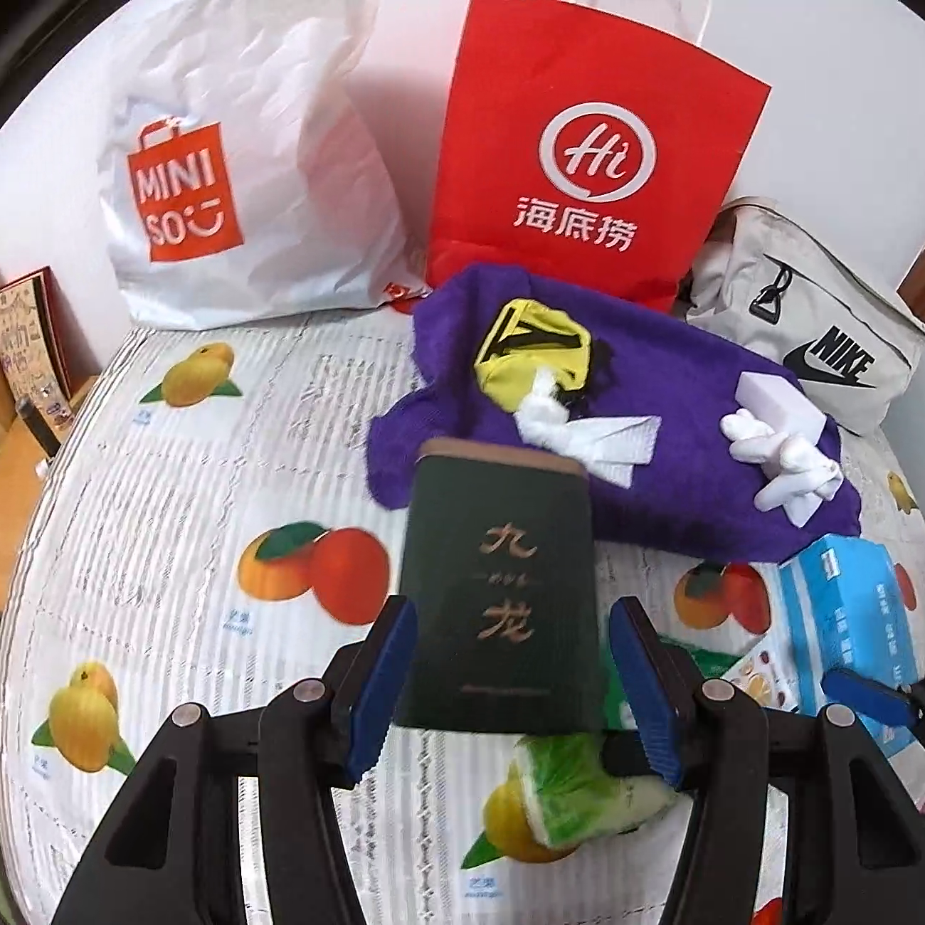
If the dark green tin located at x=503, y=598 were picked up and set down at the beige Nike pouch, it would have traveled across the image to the right.
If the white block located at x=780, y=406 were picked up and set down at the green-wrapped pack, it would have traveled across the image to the left.
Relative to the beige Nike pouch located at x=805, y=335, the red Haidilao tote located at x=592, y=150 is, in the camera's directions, 23 cm to the left, 9 cm up and 10 cm back.
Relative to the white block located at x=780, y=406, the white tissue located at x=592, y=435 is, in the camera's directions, 17 cm to the left, 3 cm down and 4 cm back.
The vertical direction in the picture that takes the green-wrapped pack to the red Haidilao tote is up.
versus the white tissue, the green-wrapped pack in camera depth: closer
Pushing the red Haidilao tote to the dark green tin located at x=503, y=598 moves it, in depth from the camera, closer
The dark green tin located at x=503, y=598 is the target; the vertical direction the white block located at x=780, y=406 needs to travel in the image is down.
